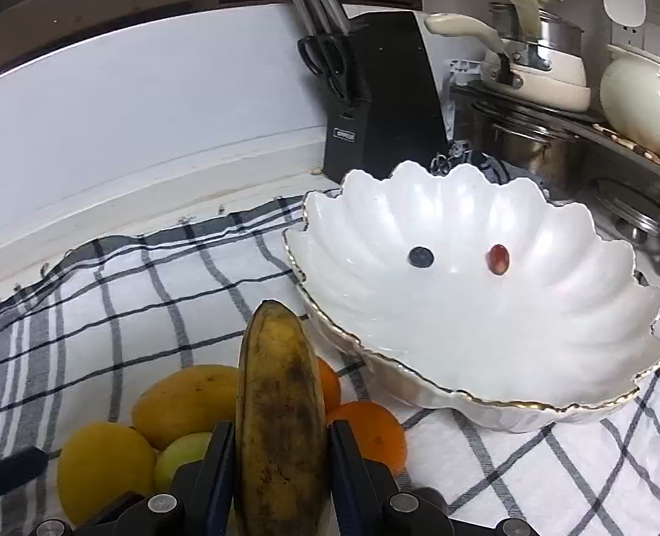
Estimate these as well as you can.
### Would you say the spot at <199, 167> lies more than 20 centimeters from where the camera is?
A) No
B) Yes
B)

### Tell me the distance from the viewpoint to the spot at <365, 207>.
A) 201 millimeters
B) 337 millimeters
B)

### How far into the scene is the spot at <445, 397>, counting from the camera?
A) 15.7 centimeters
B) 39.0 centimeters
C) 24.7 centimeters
A)

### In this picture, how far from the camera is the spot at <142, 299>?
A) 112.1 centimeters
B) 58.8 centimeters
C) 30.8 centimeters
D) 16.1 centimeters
C)

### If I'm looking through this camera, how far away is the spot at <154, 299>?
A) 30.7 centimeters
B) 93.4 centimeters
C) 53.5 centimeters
A)

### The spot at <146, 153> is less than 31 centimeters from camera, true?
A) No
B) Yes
A)

